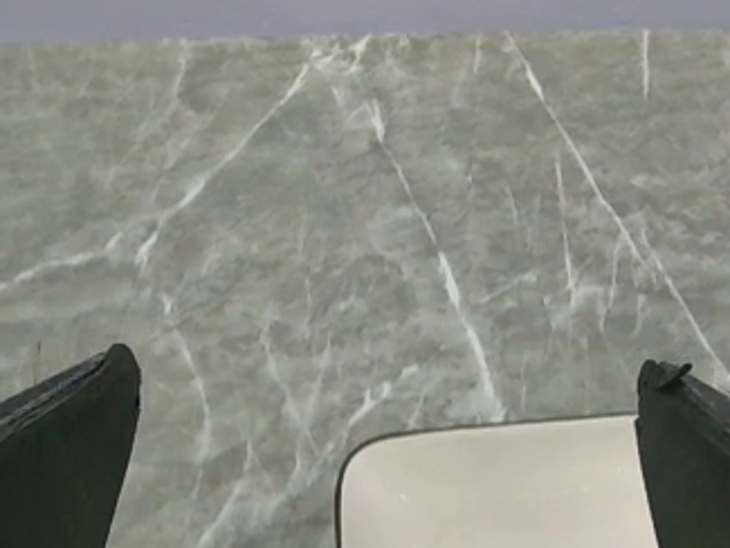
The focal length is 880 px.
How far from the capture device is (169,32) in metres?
0.514

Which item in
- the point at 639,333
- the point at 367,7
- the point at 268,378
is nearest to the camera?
the point at 268,378

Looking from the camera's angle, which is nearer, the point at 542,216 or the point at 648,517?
the point at 648,517

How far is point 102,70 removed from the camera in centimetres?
49.0

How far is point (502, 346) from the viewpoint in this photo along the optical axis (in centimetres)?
39.9

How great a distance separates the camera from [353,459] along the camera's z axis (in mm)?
331

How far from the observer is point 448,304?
16.20 inches

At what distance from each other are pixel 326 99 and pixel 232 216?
97 millimetres

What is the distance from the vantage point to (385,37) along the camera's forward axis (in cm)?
52.5

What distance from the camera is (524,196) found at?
45.6cm

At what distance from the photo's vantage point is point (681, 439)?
0.122 m

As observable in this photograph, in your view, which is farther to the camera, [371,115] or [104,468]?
[371,115]

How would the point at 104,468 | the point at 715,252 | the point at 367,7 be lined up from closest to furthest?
the point at 104,468 → the point at 715,252 → the point at 367,7

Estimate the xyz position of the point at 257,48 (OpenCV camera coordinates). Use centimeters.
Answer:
(-6.1, -13.0, 51.1)

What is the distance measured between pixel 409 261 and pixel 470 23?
186mm

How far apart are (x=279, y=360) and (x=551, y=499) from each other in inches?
5.14

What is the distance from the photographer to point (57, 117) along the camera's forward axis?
46.7 cm

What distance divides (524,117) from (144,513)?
0.290 metres

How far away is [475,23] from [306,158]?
5.99 inches

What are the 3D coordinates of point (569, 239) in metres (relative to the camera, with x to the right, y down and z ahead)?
(0.104, -0.018, 0.440)

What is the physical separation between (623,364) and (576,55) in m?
0.218

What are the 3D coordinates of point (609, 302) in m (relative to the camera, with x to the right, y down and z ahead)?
(0.118, 0.014, 0.418)

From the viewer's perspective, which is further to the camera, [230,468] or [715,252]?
[715,252]
